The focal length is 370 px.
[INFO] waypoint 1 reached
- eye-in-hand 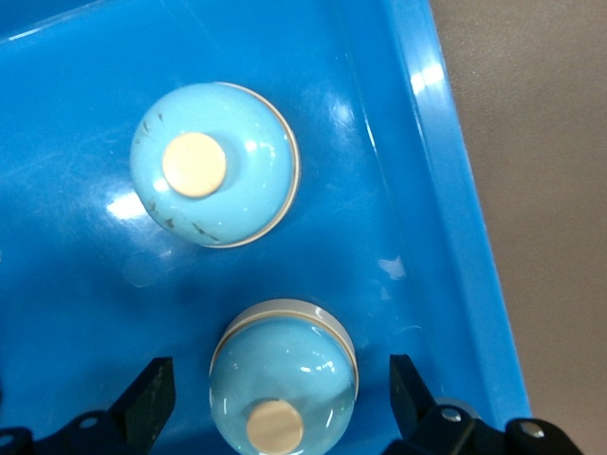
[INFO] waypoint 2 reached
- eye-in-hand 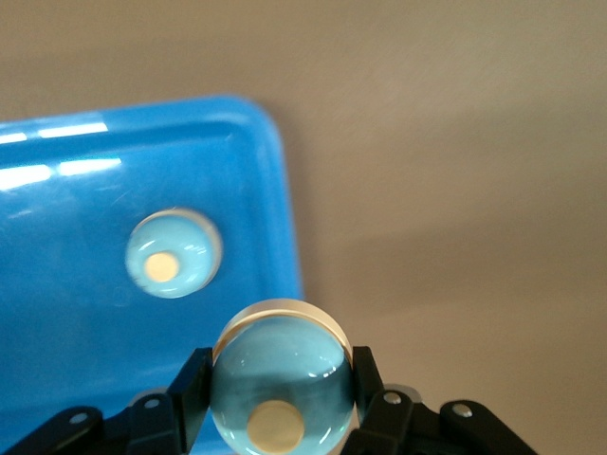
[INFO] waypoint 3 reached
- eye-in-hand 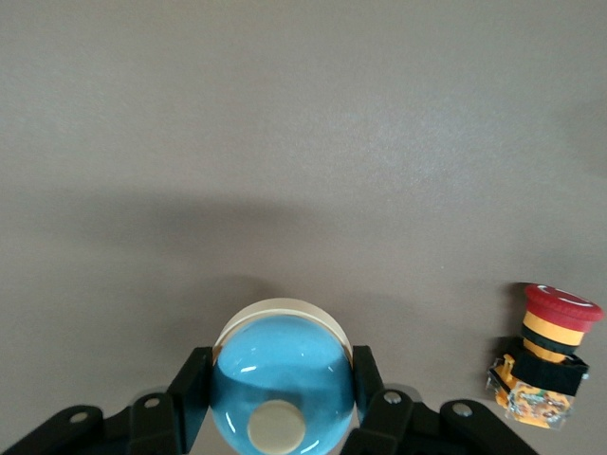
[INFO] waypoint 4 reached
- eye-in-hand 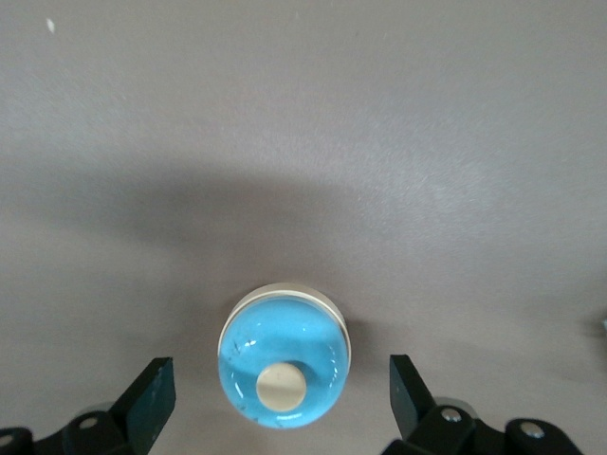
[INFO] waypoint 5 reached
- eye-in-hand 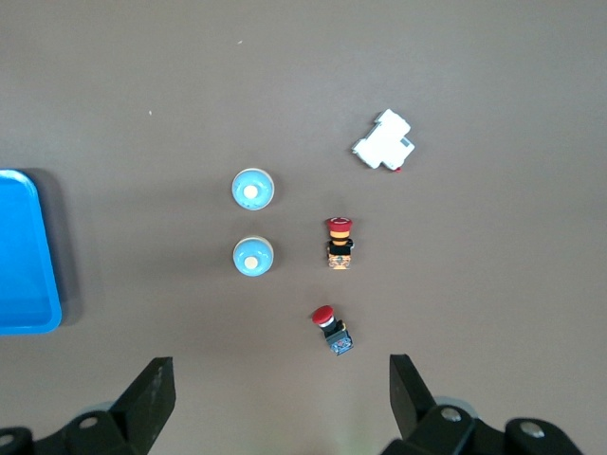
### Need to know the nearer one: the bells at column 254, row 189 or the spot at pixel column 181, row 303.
the bells at column 254, row 189

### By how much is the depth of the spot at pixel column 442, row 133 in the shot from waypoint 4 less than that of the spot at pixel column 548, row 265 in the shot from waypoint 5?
428 mm

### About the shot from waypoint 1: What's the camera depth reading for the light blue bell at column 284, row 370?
130 mm

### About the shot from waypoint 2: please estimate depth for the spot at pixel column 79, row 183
263 mm

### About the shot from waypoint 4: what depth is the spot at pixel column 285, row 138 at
172 mm

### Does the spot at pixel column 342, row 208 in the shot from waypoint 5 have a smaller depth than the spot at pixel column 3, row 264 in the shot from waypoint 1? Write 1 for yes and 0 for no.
0

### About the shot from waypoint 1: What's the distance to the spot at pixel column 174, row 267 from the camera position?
163 mm

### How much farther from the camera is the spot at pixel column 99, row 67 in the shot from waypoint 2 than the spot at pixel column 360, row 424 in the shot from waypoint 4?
64 mm

